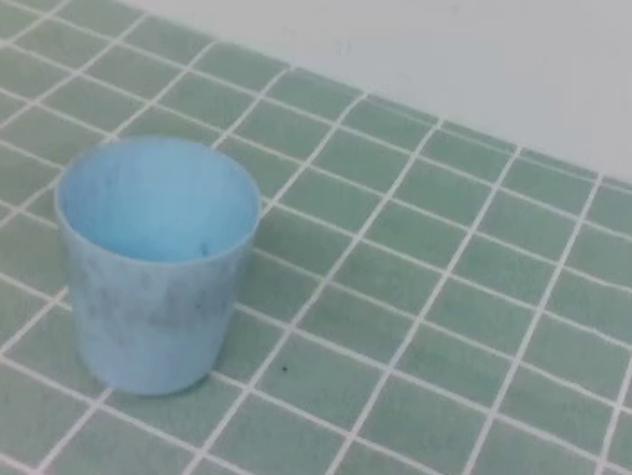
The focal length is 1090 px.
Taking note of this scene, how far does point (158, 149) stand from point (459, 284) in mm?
173

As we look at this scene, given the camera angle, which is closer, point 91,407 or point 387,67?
point 91,407

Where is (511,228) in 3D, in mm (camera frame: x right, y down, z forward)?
(102, -5, 569)

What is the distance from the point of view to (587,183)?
0.609m

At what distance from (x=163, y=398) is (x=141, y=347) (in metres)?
0.039

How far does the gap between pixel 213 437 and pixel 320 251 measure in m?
0.127

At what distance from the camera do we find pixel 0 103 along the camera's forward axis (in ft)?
1.915

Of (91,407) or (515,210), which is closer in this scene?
(91,407)

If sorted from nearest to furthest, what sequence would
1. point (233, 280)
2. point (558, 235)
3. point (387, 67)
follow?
point (233, 280) < point (558, 235) < point (387, 67)

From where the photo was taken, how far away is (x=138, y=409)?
0.443 m

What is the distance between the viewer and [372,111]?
63.1 cm

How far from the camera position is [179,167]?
1.446ft

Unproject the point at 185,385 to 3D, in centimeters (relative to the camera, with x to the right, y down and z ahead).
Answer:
(-5.4, 6.1, 45.1)

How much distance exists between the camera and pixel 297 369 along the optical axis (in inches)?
18.59

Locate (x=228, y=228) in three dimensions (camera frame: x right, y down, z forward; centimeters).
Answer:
(-3.5, -0.4, 43.9)

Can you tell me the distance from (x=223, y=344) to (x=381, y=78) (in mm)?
229

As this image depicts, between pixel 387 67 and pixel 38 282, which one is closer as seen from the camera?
pixel 38 282

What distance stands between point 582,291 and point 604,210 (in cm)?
7.2

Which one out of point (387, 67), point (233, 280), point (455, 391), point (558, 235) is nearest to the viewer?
point (233, 280)

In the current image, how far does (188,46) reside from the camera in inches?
25.78

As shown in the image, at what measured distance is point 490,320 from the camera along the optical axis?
51.4 centimetres

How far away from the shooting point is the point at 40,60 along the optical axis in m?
0.621

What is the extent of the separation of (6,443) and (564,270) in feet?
0.926
